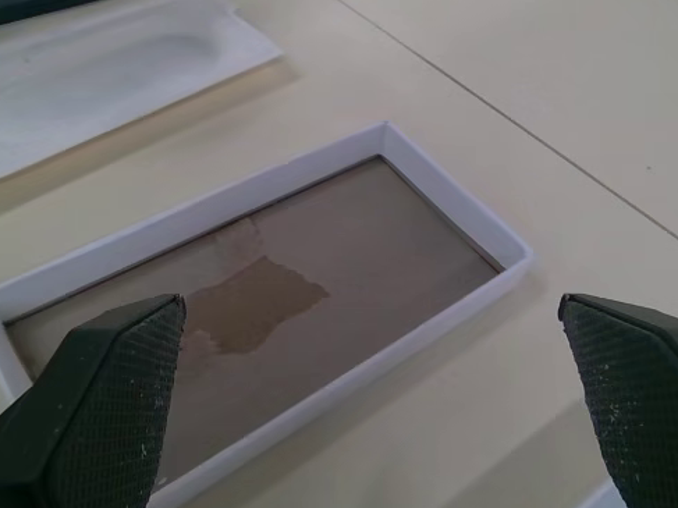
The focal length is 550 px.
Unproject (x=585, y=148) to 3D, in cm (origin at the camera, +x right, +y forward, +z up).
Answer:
(12.0, 27.1, 5.1)

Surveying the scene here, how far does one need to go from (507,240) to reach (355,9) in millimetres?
193

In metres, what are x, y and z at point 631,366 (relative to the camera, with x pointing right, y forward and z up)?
(0.043, 0.080, -0.017)

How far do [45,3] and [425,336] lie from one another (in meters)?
0.281

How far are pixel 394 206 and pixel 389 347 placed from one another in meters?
0.081

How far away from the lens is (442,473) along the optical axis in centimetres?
17.3

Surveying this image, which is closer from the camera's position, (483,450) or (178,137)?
(483,450)

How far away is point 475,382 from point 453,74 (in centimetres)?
17.9

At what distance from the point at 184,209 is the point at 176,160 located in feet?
0.150

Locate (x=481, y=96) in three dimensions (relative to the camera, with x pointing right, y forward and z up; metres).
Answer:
(0.074, 0.290, 0.082)

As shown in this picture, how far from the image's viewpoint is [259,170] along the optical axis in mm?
227

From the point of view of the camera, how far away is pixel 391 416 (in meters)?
0.183

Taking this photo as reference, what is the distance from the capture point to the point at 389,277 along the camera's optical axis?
22.1 centimetres

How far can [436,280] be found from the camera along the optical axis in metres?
0.220

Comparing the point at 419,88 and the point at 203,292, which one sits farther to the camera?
the point at 419,88

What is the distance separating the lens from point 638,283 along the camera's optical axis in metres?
0.223

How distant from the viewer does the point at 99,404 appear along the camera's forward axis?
6.5 cm

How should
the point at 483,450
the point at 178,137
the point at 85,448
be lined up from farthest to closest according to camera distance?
the point at 178,137
the point at 483,450
the point at 85,448

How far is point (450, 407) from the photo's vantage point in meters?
0.186

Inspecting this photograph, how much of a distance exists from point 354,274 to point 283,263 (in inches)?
1.13

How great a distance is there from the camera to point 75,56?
0.288 metres

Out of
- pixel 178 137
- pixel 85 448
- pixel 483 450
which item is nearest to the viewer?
pixel 85 448
